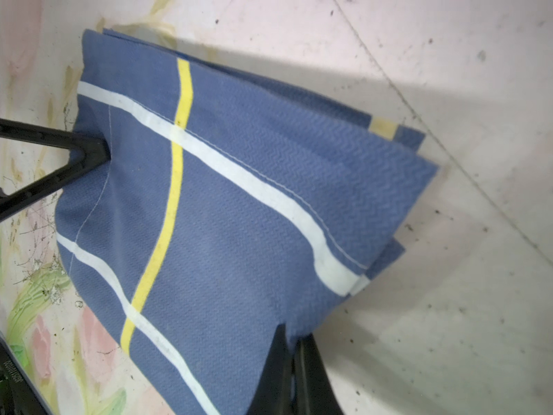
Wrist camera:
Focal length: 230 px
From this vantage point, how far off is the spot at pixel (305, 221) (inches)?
From the viewpoint of this photo, the spot at pixel (305, 221) is 3.7 in away.
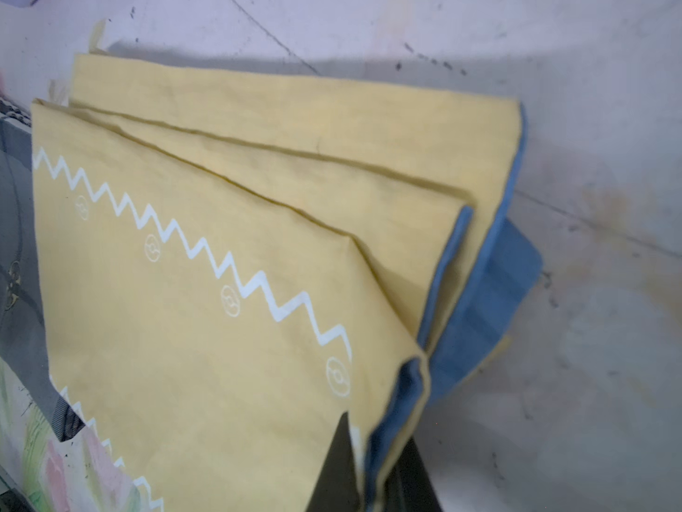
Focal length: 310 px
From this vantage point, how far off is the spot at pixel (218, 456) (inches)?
From the viewpoint of this photo, the spot at pixel (218, 456) is 5.4 in away.
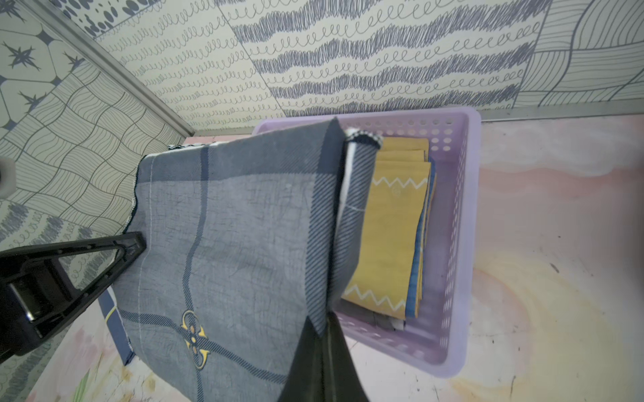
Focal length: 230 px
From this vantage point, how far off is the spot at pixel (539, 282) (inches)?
From the viewpoint of this photo, the spot at pixel (539, 282) is 9.2 in away.
